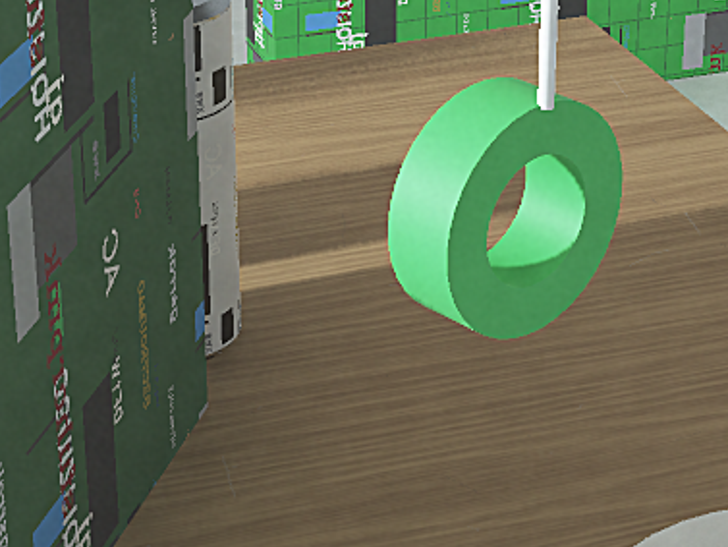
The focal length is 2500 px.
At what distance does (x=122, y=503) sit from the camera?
78.7 cm

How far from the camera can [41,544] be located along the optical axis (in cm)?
72.1

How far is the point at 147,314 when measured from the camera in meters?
0.789

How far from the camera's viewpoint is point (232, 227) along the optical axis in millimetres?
880

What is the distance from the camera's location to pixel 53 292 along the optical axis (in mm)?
707
